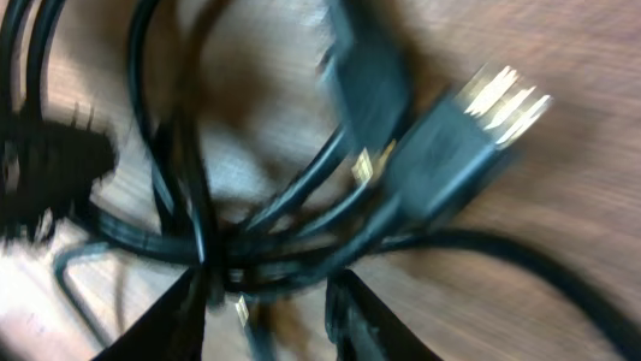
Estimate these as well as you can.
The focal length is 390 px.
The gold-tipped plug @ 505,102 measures 1.4 centimetres across.
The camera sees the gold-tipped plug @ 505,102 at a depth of 7.8 centimetres.
